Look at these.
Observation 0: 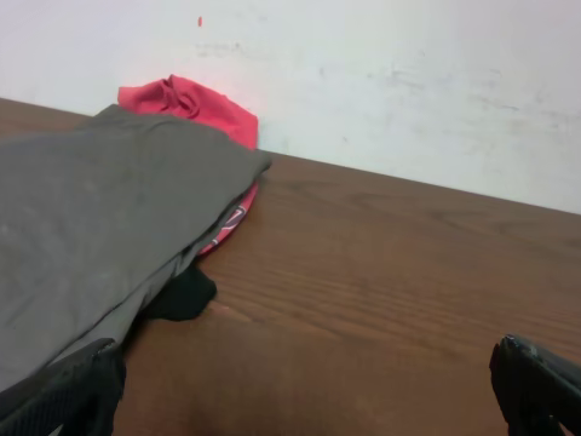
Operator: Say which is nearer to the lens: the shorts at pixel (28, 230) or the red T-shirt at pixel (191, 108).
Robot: shorts
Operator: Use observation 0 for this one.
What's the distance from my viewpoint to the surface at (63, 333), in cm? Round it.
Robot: 25
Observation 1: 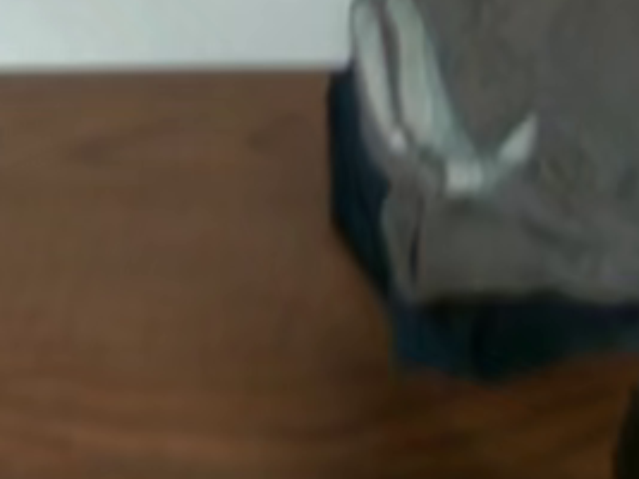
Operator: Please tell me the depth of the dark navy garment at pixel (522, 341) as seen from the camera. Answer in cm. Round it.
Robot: 44
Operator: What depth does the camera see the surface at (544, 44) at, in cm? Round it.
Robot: 50
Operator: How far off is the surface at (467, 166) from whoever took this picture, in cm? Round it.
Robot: 45
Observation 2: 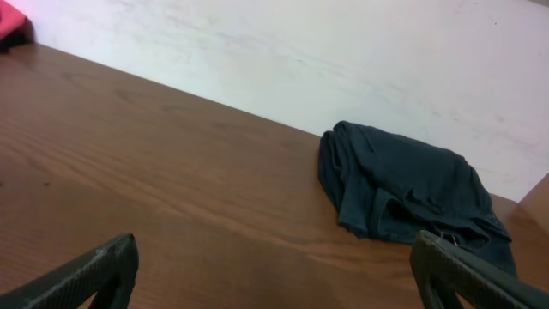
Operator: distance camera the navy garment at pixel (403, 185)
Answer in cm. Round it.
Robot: 37
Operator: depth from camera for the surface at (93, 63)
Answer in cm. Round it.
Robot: 61
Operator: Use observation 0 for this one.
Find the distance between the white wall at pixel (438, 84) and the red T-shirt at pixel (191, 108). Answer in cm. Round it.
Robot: 35
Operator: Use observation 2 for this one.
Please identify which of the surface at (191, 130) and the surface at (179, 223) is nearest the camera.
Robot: surface at (179, 223)
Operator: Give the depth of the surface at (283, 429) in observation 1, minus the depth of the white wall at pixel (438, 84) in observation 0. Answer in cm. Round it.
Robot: -10
